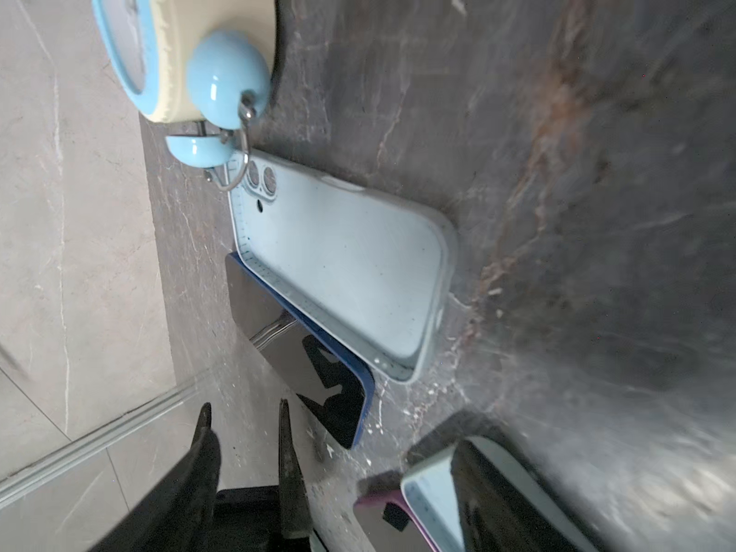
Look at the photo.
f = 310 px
Report the depth value at pixel [424, 273]. 0.123 meters.
Work out which of pixel [672, 280] and pixel [361, 22] is closer to the camera. Pixel [672, 280].
Measure the straight-line distance from pixel [399, 238] to pixel [672, 280]. 0.075 meters.
what depth is pixel [449, 433] at 0.142 meters.
